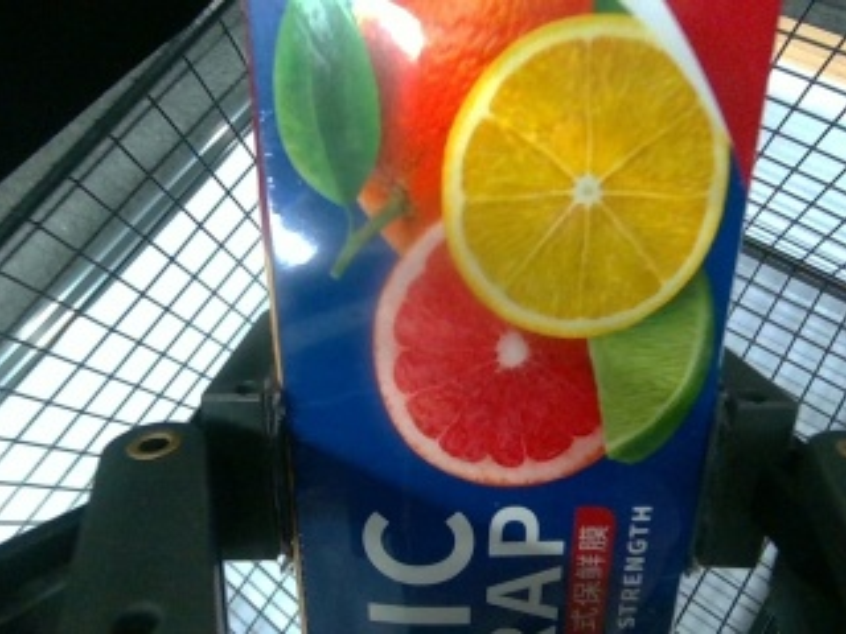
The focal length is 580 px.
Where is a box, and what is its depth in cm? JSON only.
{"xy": [508, 141], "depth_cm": 5.4}
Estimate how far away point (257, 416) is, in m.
0.06
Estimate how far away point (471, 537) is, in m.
0.07
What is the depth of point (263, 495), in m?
0.06
